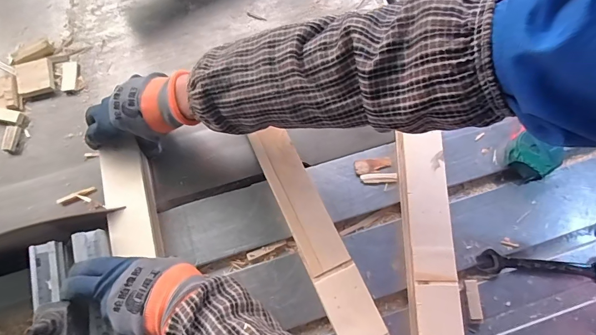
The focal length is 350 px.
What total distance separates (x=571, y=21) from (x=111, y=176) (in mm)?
488

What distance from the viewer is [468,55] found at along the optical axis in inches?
9.61

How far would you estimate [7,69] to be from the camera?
539mm

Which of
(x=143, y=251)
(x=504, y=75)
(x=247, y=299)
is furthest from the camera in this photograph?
(x=143, y=251)

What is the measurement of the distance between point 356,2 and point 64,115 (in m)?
0.490

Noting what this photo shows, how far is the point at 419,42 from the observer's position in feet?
0.857

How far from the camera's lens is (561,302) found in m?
0.453

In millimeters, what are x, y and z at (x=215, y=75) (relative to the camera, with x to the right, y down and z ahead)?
(-84, -93, 352)

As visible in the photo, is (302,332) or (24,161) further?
(24,161)

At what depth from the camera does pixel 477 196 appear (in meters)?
0.485

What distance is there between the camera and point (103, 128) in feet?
1.417

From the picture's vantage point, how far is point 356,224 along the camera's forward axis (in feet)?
1.583

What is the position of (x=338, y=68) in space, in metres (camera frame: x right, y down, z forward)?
(0.035, -0.087, 0.307)

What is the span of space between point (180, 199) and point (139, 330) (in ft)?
0.601

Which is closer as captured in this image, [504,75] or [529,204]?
[504,75]

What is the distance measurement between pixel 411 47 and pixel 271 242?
301 mm

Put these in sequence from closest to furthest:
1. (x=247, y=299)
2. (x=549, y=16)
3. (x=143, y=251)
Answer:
(x=549, y=16), (x=247, y=299), (x=143, y=251)

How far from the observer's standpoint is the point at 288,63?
324mm

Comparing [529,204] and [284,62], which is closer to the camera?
[284,62]

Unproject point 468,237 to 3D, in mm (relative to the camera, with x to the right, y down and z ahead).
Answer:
(229, 95, 470)

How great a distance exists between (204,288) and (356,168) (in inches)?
10.47

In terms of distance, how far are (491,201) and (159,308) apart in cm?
43.7

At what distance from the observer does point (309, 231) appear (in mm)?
432
